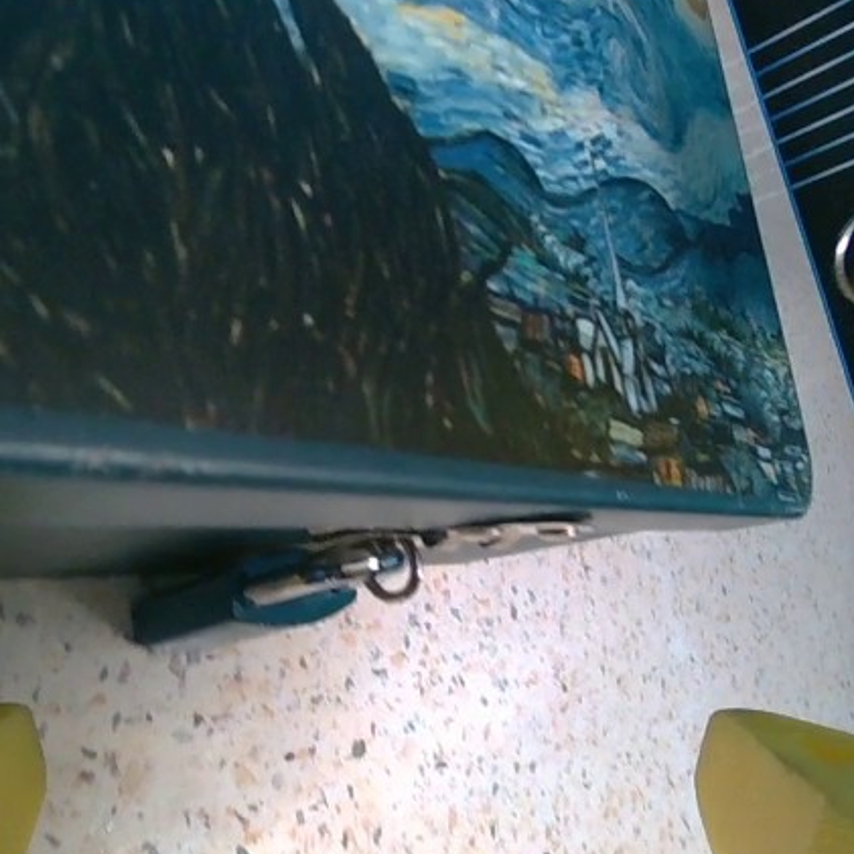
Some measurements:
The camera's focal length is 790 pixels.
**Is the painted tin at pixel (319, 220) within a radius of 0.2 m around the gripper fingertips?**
Yes

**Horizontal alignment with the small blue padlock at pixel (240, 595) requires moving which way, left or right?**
Left

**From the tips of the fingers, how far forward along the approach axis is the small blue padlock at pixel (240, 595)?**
About 17 mm

